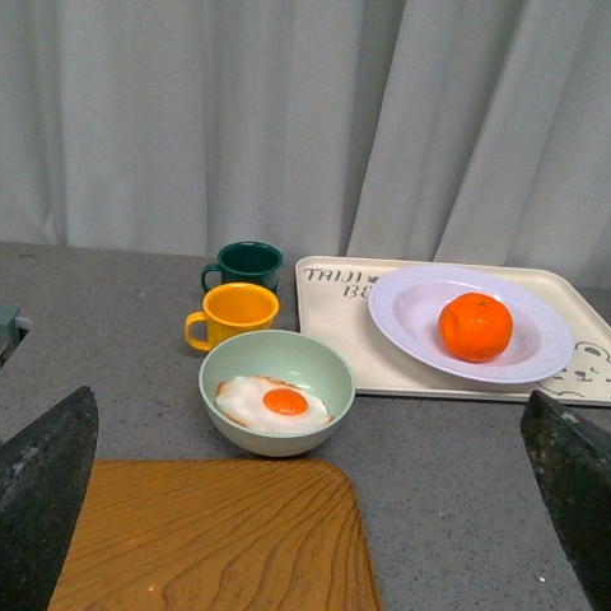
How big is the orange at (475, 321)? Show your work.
Real size ≈ 7.5 cm
Edge pixels: (475, 293), (475, 362)
Apparent size = 362 - 293 = 69 px
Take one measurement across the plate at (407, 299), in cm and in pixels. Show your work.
Real size ≈ 22.7 cm
Edge pixels: (371, 290), (571, 357)
Apparent size = √((571 - 371)² + (357 - 290)²) = 211 px
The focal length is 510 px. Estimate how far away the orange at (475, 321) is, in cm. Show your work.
Depth = focal length · real size / apparent size = 510 · 7.5 / 69 = 55.4 cm
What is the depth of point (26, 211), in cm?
70.6
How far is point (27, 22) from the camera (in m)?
0.58
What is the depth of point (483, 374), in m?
0.51
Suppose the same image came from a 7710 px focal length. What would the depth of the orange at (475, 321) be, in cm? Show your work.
Depth = focal length · real size / apparent size = 7710 · 7.5 / 69 = 838.0 cm
